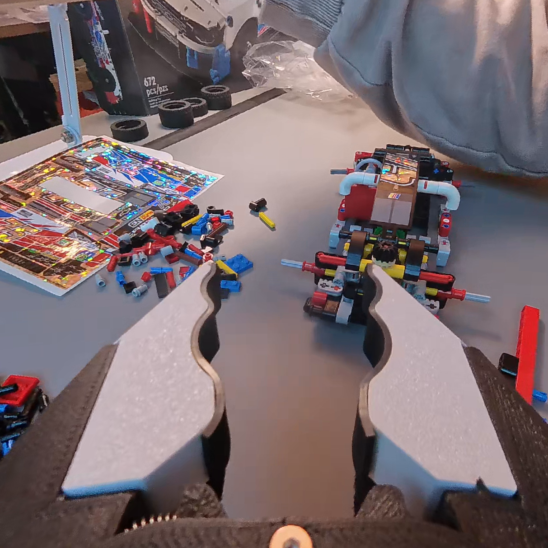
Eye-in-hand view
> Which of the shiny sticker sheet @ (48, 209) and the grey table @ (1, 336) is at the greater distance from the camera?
the shiny sticker sheet
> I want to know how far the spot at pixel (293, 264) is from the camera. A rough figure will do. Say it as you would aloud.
twenty-five centimetres
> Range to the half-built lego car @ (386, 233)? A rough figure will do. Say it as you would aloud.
twenty-one centimetres
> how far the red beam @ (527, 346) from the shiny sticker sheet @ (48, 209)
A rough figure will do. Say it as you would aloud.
thirty-eight centimetres
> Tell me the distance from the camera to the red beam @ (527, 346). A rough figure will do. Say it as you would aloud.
twenty centimetres
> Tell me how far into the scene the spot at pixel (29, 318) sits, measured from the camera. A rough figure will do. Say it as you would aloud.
twenty-four centimetres
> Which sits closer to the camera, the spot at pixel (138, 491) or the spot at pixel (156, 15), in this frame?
the spot at pixel (138, 491)
